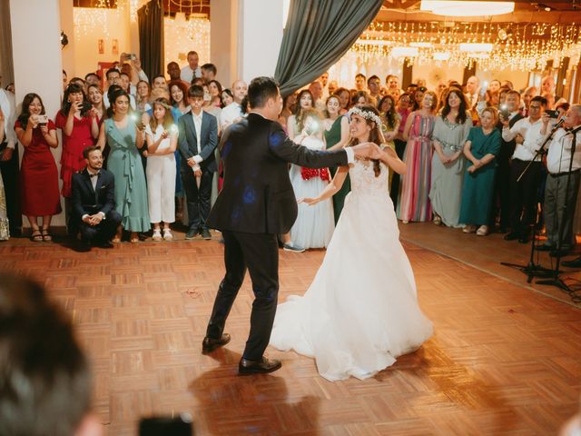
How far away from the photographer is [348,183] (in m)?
6.70

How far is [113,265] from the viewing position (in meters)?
5.34

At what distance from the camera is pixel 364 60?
16.4 metres

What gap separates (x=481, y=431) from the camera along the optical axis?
2918mm

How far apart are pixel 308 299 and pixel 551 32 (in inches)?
476

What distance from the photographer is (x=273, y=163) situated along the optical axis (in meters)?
3.23

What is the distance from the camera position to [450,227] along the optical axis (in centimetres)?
747

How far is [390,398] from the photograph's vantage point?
3.22 meters

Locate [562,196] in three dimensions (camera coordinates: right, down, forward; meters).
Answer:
(2.68, -0.21, 6.15)

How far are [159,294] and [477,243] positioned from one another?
3627 mm

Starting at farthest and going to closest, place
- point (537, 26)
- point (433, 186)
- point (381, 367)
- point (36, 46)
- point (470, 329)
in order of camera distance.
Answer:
point (537, 26) → point (433, 186) → point (36, 46) → point (470, 329) → point (381, 367)

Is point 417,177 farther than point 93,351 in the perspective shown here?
Yes

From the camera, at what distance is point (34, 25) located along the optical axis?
19.7 ft

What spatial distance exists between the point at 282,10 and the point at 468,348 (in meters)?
4.08

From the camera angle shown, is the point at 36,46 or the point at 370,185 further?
the point at 36,46

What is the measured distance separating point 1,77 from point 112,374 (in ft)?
16.1

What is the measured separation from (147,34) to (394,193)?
26.1 feet

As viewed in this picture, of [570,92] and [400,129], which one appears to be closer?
[400,129]

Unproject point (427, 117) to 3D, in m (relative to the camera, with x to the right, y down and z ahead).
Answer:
(1.65, -1.21, 7.54)

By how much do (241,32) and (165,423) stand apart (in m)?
5.98

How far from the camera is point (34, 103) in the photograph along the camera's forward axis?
19.2 feet

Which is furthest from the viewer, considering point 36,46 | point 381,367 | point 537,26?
point 537,26

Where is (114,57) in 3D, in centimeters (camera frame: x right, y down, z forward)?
(-427, -390, 1516)
